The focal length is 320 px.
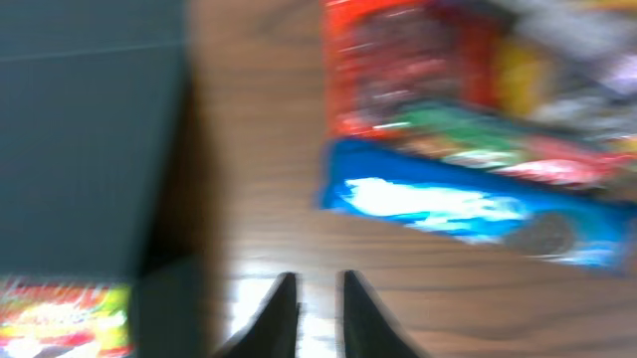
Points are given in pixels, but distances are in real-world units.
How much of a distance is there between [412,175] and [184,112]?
18.2cm

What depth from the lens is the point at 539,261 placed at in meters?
0.222

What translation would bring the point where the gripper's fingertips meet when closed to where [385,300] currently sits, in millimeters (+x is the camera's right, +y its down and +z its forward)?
(52, 57, 145)

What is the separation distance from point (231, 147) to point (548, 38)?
0.223 m

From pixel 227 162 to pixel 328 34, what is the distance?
0.124 metres

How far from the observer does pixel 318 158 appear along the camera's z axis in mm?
242

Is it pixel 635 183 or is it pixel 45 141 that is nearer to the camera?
pixel 635 183

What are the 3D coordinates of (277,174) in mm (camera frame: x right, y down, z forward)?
(-29, -2, 248)

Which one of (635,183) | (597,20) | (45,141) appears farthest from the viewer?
(45,141)

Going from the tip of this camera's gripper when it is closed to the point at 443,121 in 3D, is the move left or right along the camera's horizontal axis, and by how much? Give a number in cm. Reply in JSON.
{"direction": "right", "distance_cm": 7.8}

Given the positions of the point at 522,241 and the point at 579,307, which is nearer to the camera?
the point at 522,241

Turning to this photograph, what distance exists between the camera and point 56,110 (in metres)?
0.243

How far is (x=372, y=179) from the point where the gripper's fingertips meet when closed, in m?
0.114

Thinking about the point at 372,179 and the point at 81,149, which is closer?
the point at 372,179

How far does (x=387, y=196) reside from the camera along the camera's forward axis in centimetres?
19.7

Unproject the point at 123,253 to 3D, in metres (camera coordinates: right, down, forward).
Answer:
(-0.114, 0.045, 0.190)

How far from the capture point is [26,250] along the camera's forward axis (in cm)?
20.1

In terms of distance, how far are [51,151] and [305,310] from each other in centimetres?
21.9

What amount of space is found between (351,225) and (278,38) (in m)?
0.151

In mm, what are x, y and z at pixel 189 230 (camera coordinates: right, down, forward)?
(-102, 42, 260)

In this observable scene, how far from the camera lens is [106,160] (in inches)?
8.62

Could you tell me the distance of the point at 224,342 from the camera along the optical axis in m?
0.260

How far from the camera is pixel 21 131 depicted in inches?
9.47

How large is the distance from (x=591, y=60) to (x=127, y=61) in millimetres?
317

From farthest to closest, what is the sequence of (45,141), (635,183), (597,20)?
(45,141) > (635,183) > (597,20)

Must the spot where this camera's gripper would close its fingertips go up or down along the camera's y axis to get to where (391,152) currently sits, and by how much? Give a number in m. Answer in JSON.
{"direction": "up", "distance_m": 0.050}

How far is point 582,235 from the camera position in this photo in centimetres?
19.1
